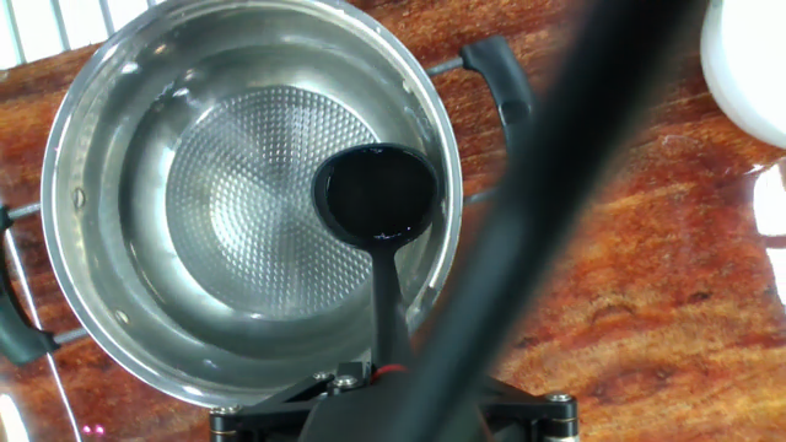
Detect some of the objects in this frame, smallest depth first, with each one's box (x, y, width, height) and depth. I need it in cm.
- white bowl: [701, 0, 85, 149], 38.8 cm
- stainless steel pot: [41, 0, 492, 406], 45.8 cm

